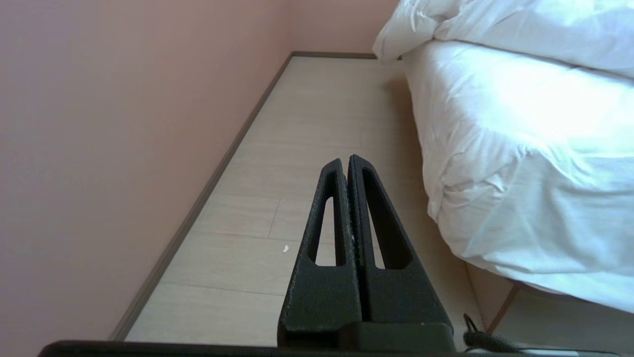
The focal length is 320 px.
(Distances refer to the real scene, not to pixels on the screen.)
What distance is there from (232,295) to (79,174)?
45.4 cm

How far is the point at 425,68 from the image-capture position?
0.82 m

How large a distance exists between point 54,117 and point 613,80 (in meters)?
0.97

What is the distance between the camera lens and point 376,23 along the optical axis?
2315 mm

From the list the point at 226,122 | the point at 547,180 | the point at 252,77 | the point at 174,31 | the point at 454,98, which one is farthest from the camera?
the point at 252,77

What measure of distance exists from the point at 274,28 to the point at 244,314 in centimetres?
165.3

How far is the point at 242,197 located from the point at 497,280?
822mm

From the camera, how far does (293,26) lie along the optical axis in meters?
2.37

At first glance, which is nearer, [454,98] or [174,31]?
[454,98]

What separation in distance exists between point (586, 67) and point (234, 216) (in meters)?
0.98

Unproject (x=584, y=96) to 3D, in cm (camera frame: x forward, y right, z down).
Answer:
(49.2, 41.5, -13.4)

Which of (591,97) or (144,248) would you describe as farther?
(144,248)

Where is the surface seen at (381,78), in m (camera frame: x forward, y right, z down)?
(2.106, 0.424, -0.690)

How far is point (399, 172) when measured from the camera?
1.28 meters

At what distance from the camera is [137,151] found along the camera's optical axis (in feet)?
2.53

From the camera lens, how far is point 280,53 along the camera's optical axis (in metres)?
2.10

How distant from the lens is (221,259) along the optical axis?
93.9 centimetres

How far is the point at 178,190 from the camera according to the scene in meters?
0.97

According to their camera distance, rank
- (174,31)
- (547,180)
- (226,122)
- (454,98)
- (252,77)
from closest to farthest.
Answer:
(547,180), (454,98), (174,31), (226,122), (252,77)

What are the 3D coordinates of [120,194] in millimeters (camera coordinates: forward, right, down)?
(721, -447, 25)

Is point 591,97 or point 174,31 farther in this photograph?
point 174,31

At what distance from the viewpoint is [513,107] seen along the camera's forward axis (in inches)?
19.22

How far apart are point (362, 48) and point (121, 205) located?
2.18m
